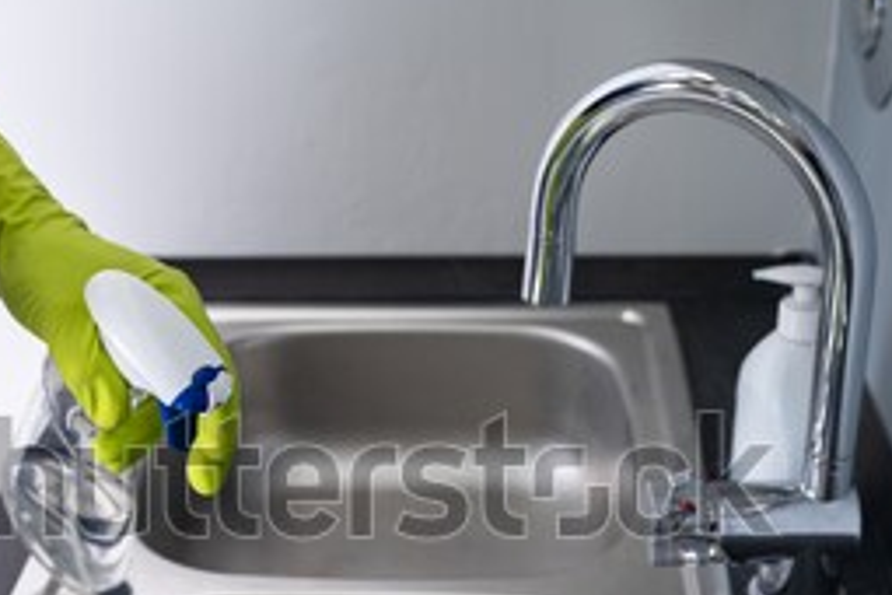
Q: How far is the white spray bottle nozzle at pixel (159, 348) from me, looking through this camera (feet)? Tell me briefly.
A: I'd say 4.3 ft.
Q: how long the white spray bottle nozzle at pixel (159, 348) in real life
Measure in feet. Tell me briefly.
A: I'd say 0.3 ft.
